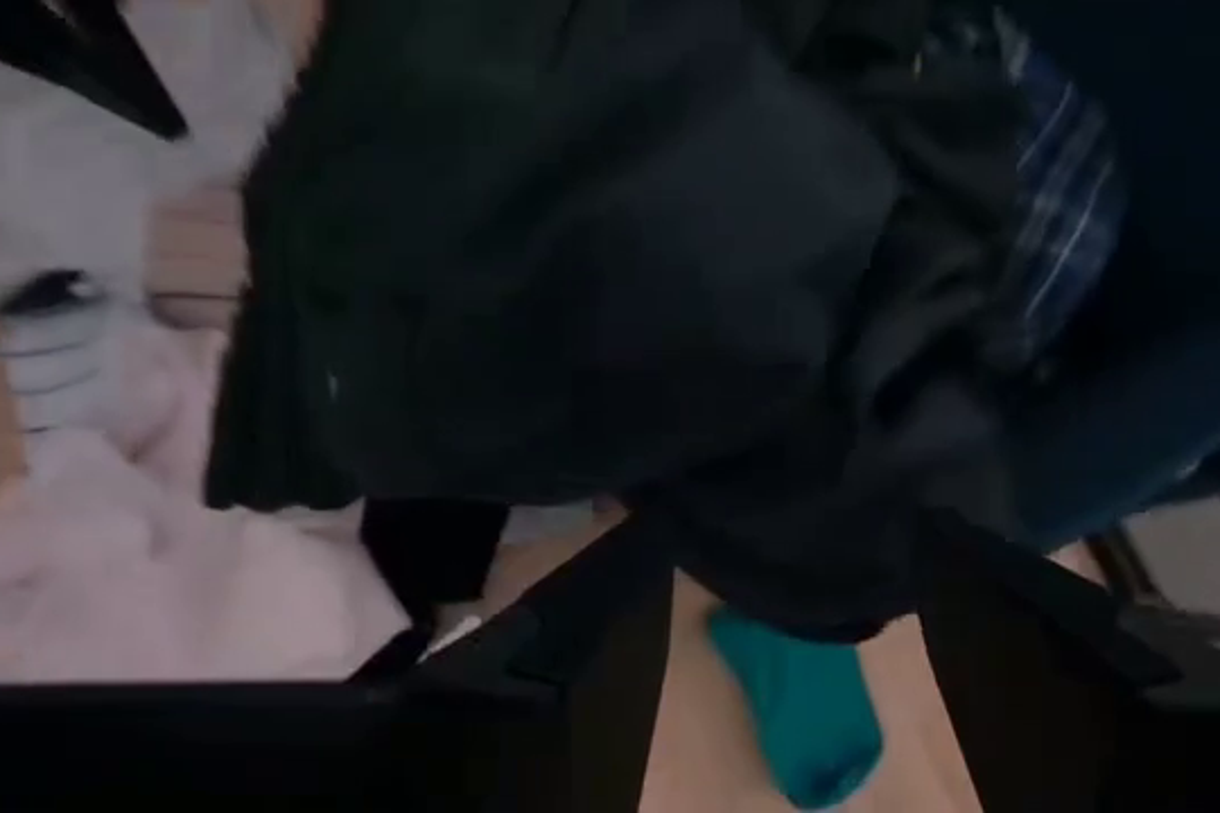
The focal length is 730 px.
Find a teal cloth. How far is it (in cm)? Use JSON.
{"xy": [818, 735], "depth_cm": 39.8}
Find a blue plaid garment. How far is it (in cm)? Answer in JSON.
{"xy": [1069, 181], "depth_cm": 34.1}
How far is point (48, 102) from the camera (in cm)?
38.2
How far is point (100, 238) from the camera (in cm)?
36.6
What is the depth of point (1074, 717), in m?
0.065
